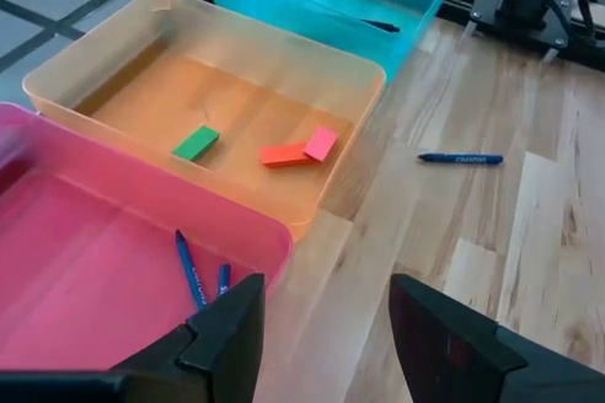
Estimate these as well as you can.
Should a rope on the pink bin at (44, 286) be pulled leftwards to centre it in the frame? No.
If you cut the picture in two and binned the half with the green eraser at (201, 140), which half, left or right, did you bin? Left.
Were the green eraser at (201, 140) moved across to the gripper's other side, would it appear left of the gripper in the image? No.
